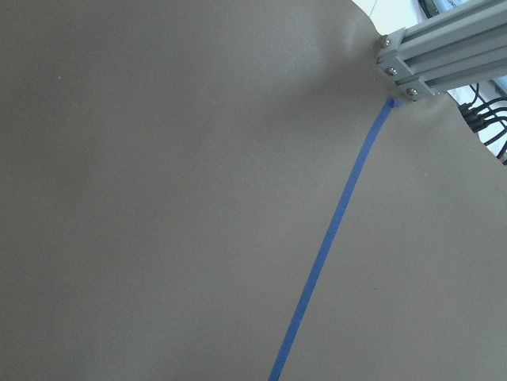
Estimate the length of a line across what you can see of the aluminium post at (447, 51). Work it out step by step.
Physical size ~ 6.6 cm
Edge pixels: (438, 15), (456, 87)
Apparent size = sqrt((456 - 438)**2 + (87 - 15)**2) = 74 px
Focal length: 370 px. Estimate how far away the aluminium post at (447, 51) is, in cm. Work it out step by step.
Depth = focal length * physical size / apparent size = 370 * 6.6 / 74 = 33.0 cm
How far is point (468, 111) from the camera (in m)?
0.54
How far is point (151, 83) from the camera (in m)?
0.25
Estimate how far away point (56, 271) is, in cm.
22.7
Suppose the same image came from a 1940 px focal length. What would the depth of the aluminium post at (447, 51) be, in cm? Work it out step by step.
Depth = focal length * physical size / apparent size = 1940 * 6.6 / 74 = 173.0 cm
